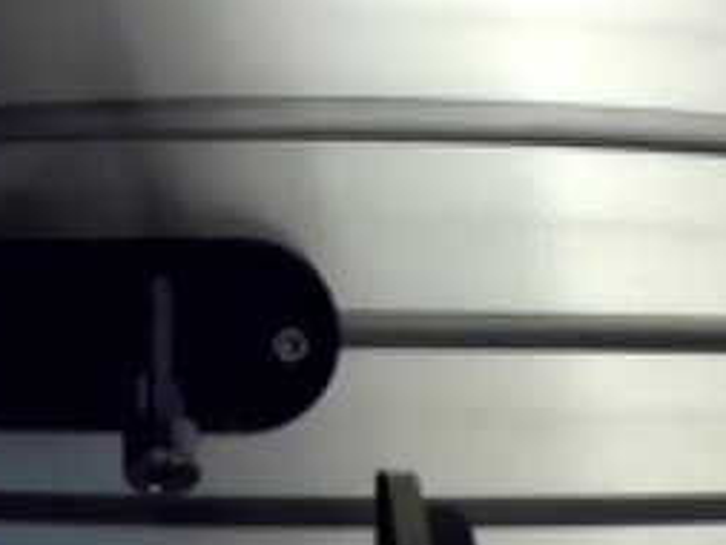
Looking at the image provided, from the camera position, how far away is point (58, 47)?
23.4cm

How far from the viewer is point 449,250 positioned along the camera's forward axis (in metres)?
0.25

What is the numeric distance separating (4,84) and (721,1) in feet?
0.53

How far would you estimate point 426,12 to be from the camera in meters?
0.24

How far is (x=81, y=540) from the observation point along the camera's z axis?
27.5 cm

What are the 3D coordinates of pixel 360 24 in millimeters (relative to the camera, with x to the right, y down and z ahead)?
(0, -54, 236)

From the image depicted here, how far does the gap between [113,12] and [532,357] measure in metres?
0.13

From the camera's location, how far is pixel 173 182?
0.25 metres

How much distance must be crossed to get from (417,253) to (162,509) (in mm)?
93

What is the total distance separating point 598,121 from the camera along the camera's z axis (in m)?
0.25

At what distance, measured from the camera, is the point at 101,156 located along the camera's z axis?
24.4 cm

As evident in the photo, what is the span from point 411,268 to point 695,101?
0.08 m

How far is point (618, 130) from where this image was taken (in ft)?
0.83

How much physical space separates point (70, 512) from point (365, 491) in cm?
7.7

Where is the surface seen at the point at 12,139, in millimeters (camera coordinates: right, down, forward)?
(-80, -32, 243)

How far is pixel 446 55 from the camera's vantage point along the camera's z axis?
0.24m

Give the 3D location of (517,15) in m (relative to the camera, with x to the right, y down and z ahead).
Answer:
(0.034, -0.057, 0.237)

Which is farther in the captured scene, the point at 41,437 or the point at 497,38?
the point at 41,437

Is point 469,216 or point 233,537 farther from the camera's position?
point 233,537

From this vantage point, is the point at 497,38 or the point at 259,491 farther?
the point at 259,491

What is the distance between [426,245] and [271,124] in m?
0.04
